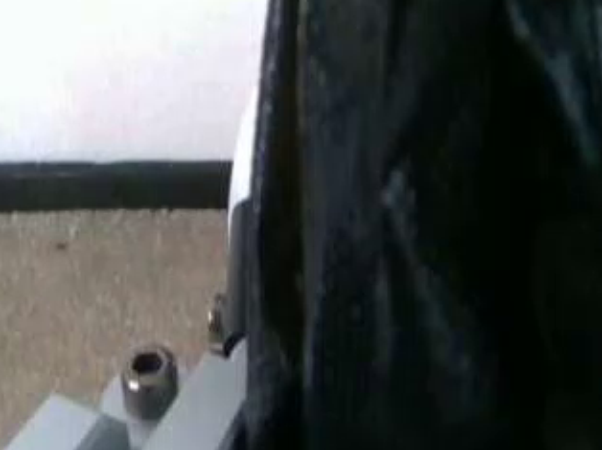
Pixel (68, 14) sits 17.6 in from the camera.
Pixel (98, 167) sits 22.2 in from the camera.
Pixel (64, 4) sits 17.3 in from the camera.
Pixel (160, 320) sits 22.6 in from the camera.
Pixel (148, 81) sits 20.0 in from the camera.
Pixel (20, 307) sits 21.3 in from the camera.
